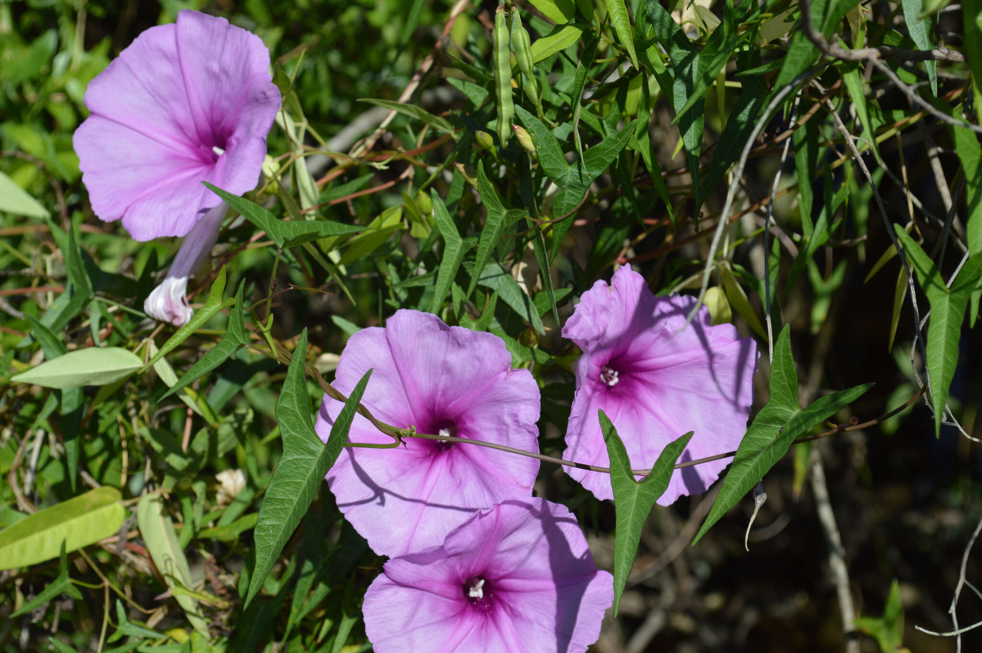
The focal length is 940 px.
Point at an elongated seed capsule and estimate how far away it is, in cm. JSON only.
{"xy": [525, 61], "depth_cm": 28.6}
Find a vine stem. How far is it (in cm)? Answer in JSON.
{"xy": [593, 467], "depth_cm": 28.7}
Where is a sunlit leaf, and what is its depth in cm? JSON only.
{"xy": [296, 464], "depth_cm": 26.6}
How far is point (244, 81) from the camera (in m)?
0.328
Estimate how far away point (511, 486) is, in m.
0.300
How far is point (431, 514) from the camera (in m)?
0.306
